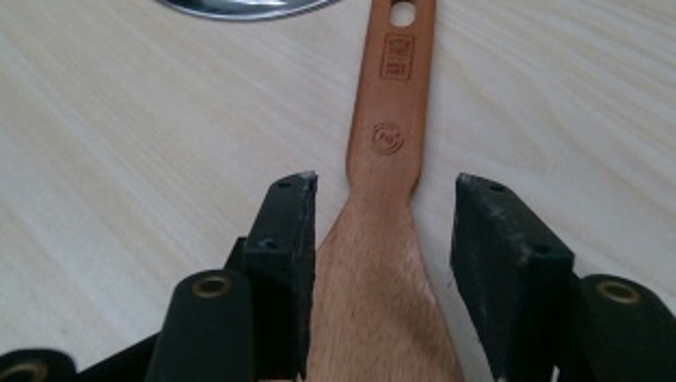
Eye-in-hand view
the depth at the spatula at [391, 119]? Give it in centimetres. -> Around 16.2 centimetres.
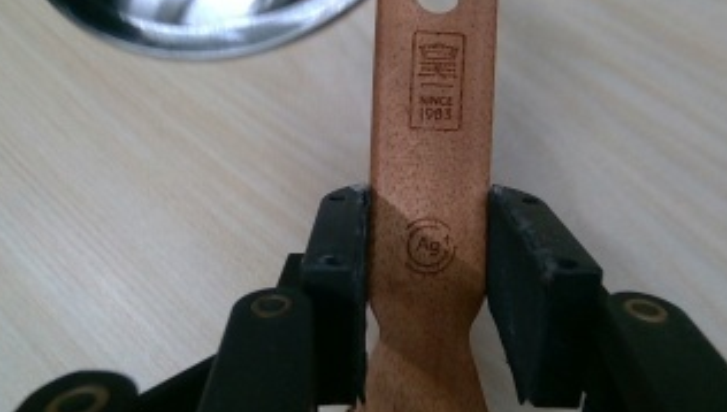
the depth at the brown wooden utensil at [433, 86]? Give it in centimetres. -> Around 9.4 centimetres.
